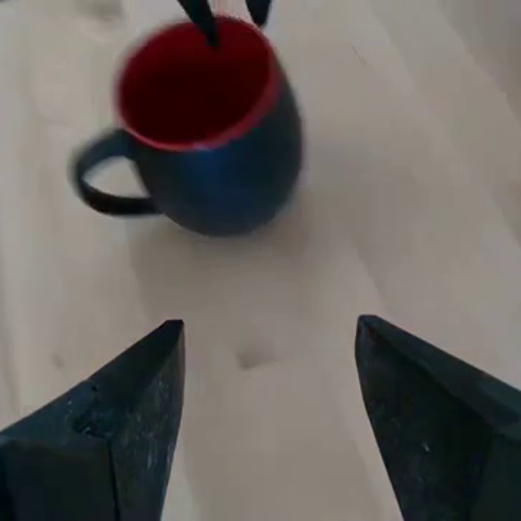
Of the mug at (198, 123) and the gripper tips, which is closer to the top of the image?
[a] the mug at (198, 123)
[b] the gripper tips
a
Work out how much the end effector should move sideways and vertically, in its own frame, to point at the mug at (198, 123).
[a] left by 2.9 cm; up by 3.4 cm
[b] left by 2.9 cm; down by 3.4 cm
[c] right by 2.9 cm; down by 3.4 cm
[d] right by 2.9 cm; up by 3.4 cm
a
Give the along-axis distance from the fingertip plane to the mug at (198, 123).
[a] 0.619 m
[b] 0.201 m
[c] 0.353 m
b
